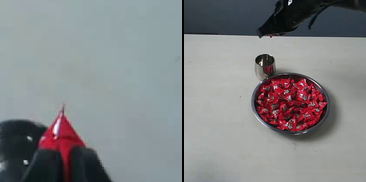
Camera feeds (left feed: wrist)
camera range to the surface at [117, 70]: 35.0 centimetres
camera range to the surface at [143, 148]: 32.9 centimetres
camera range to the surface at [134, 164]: 32.4 centimetres
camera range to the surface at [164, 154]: 33.0 centimetres
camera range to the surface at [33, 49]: 34.5 centimetres
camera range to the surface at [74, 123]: 32.8 centimetres
